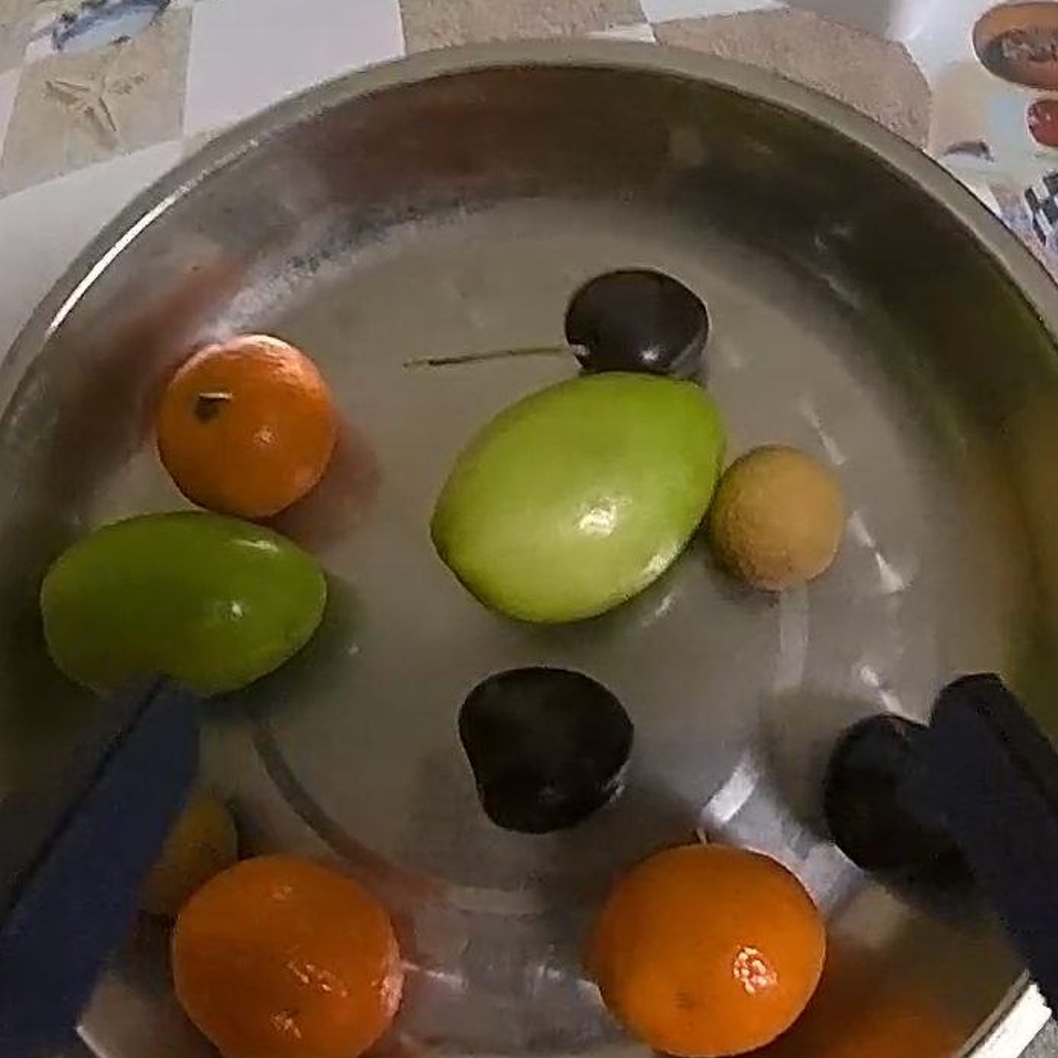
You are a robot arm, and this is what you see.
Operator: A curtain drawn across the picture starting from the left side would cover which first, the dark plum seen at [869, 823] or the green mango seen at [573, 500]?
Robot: the green mango
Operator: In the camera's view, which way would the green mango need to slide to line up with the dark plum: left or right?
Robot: right
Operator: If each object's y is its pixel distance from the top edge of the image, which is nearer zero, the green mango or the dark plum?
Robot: the green mango
